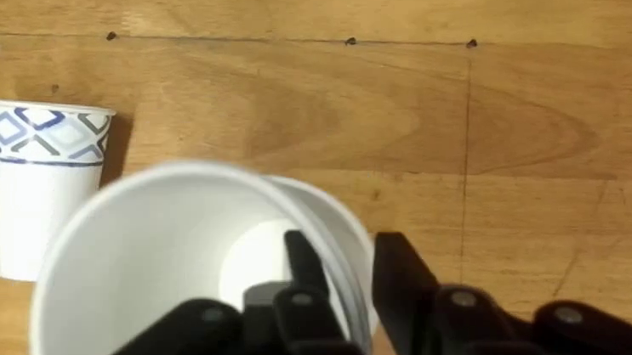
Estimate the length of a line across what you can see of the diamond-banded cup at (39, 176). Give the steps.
Real size: about 9.6 cm
Endpoints: (32, 280), (45, 103)
Size in pixels = sqrt((45 - 32)^2 + (280 - 103)^2) = 177 px
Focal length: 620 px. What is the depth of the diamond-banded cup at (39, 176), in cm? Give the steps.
Distance = focal length * real size / size in pixels = 620 * 9.6 / 177 = 33.6 cm
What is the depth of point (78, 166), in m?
0.33
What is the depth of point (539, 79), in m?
0.36
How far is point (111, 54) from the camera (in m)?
0.38
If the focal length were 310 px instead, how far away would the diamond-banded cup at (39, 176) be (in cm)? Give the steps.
Distance = focal length * real size / size in pixels = 310 * 9.6 / 177 = 16.8 cm
